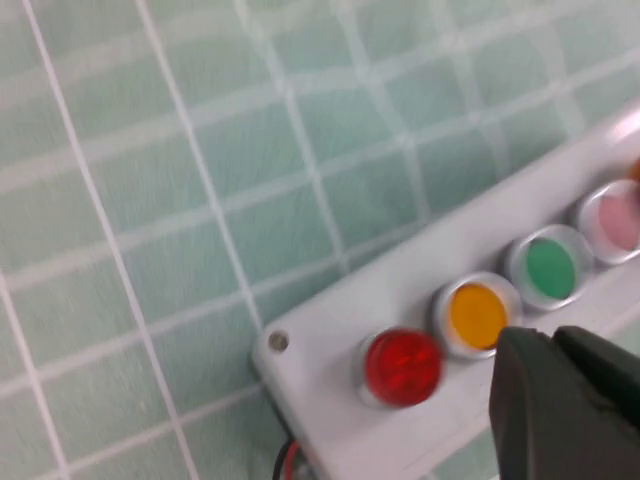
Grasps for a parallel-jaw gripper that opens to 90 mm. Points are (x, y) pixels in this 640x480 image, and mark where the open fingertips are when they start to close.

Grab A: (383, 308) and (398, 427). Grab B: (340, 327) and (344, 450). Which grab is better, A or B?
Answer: A

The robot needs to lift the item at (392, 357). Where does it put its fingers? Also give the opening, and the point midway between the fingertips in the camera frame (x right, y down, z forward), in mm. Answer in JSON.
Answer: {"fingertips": [[385, 443], [401, 296]], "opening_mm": 49, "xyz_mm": [27, 41, 207]}

